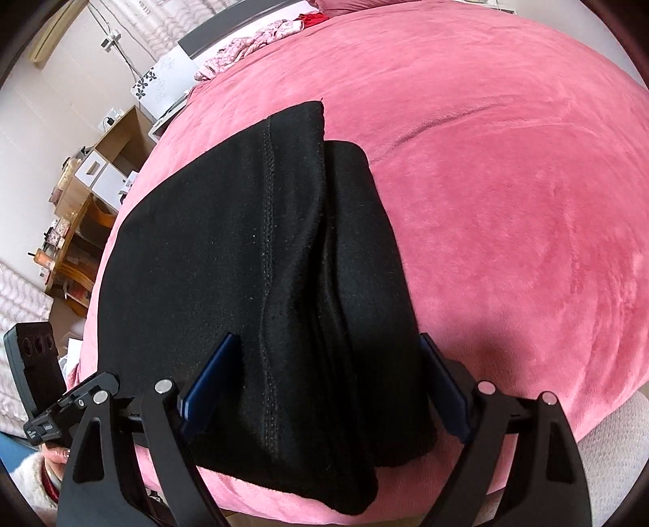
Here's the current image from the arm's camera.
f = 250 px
What's the depth to the spot at (317, 373)? Measure in mm.
It's 92 millimeters away.
Identify the one closer to the camera: the spot at (439, 88) or the spot at (354, 241).
The spot at (354, 241), it seems.
Estimate how far from the lens the spot at (425, 154) is. Measure in mm.
Maybe 158 millimeters.
If I'm looking through this camera, how far away is the pants at pixel (259, 283)? Measure in mm.
It's 121 millimeters away.
What's the depth to the spot at (260, 187)? Measure in mm.
Roughly 145 millimeters from the viewpoint.
Estimate the distance between the camera and the spot at (207, 410). Measure in mm.
The camera is 74 millimeters from the spot at (207, 410).
